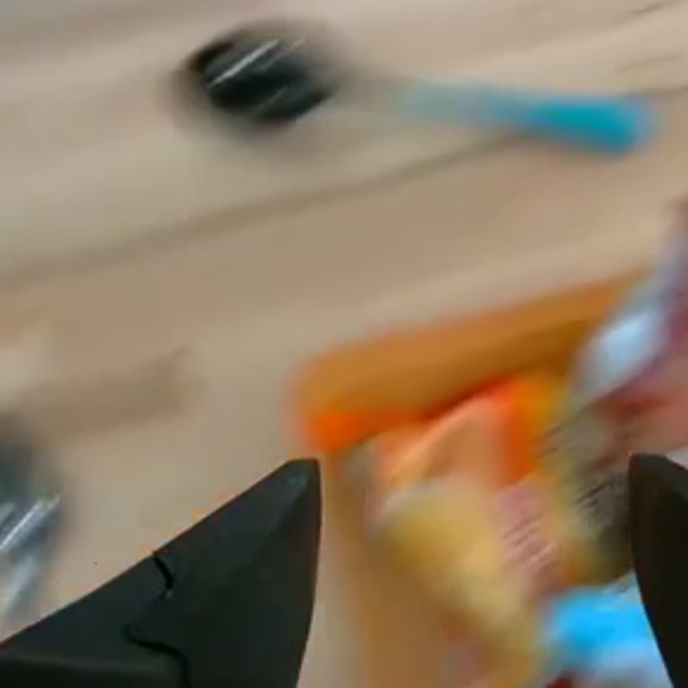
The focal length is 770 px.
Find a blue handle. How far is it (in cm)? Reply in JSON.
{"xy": [603, 124], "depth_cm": 33.4}
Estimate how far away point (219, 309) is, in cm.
32.0
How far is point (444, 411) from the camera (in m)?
0.29
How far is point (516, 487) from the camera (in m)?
0.27
